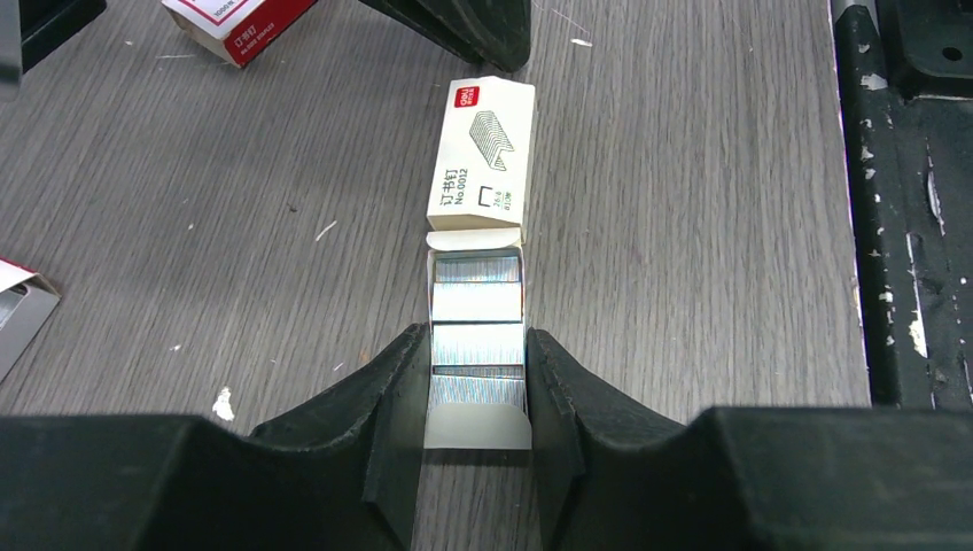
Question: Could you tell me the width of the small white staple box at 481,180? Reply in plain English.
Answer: I'd put it at 3.0 centimetres.

